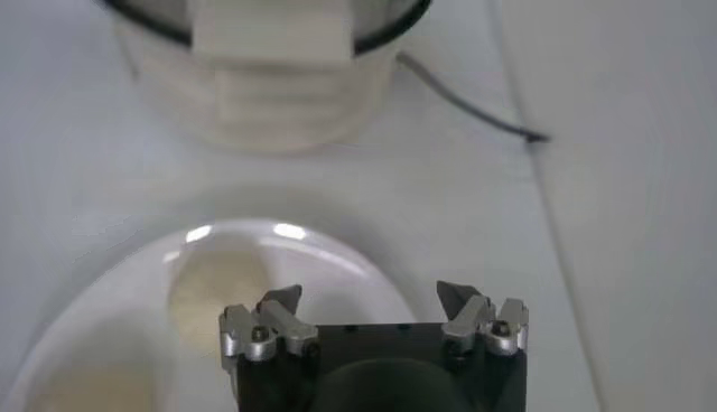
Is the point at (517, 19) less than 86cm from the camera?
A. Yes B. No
A. Yes
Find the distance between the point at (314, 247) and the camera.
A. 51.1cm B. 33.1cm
B. 33.1cm
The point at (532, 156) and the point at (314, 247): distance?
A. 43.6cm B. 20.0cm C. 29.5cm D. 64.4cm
C. 29.5cm
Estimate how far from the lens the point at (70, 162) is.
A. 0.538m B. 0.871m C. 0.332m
C. 0.332m
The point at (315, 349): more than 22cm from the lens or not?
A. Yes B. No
B. No
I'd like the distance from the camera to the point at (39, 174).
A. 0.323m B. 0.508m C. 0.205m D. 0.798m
A. 0.323m
